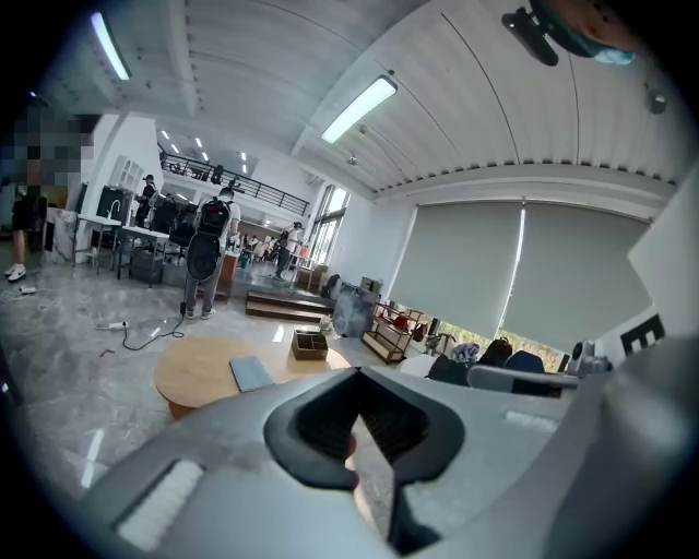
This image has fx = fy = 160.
Point x=333, y=139 is less than 3 ft from camera, true?
Answer: no
Estimate depth: point x=454, y=341. In feet, please. Reply in plain English.
Answer: In camera coordinates, point x=454, y=341 has a depth of 5.5 ft.
Distance from camera to point x=294, y=159: does it exceed 5 ft?
Answer: yes
From the camera, how far is point x=430, y=301, in feet? Reply in plain English.
Answer: The camera is separated from point x=430, y=301 by 7.1 ft.
Can you tell how far point x=350, y=253 is from the camera, in feet? Reply in plain English.
Answer: The distance from the camera to point x=350, y=253 is 11.8 ft.
Would you say point x=401, y=158 is behind point x=264, y=277, depth-wise, from the camera's view?
Answer: no
Point x=454, y=341 is how far from point x=401, y=158, in feet? Reply in plain English.
Answer: The straight-line distance between point x=401, y=158 and point x=454, y=341 is 8.3 ft.
